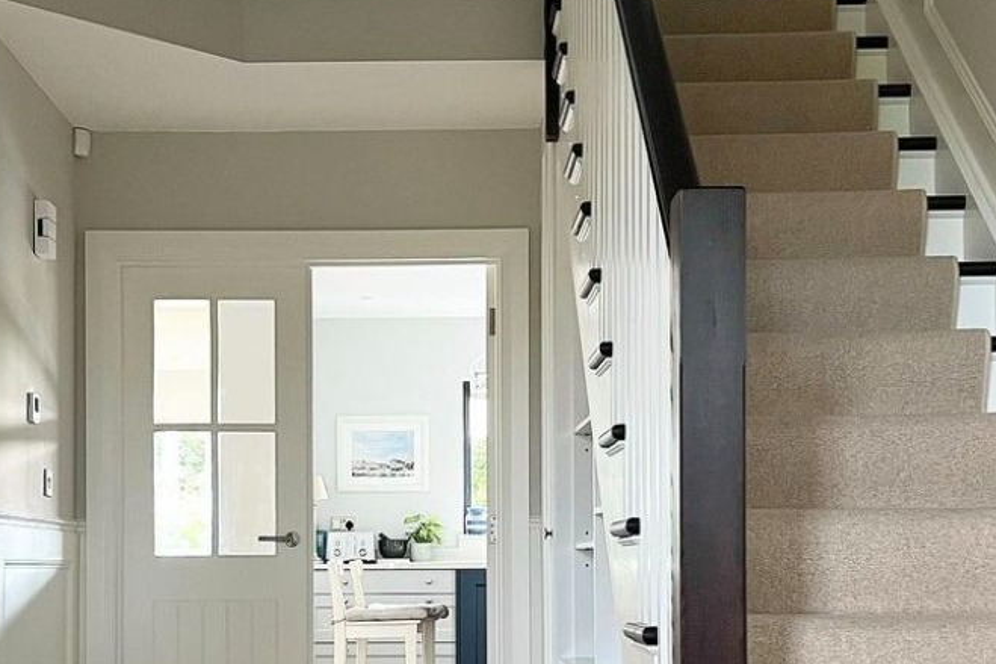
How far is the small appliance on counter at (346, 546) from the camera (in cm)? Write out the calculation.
Endpoints: (315, 544), (376, 546)
Actual size ≈ 37.6 cm
Size in the image = √((376 − 315)² + (546 − 544)²) = 61 px
Focal length ≈ 1640 px
Depth = focal length × actual size ÷ size in the image = 1640 × 37.6 ÷ 61 = 1010.9 cm
